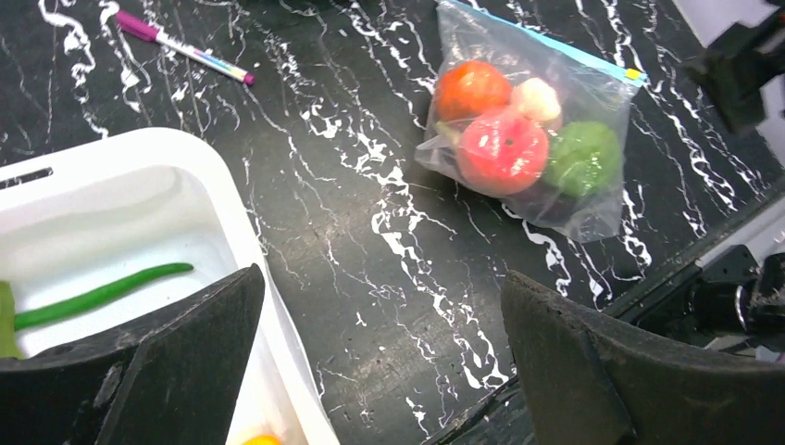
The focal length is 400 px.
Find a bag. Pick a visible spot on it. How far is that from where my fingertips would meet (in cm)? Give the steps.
Where the fingertips would meet: pixel (379, 277), depth: about 14.9 cm
Bag: pixel (529, 110), depth: about 37.0 cm
Forward = object depth - fingertip depth = 37.0 - 14.9 = 22.1 cm
Right of the fingertips: about 13.6 cm
Down from the fingertips: about -12.6 cm
Distance = sqrt(forward^2 + right^2 + down^2) = sqrt(22.1^2 + 13.6^2 + (-12.6)^2) = 28.8 cm
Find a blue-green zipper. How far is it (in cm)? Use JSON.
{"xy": [630, 76], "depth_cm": 50.9}
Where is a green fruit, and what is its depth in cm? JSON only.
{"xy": [584, 162], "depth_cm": 37.6}
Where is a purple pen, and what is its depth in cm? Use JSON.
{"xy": [134, 27], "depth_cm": 38.9}
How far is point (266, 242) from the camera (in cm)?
38.3
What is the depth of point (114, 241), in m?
0.301
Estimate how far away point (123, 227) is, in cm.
28.0
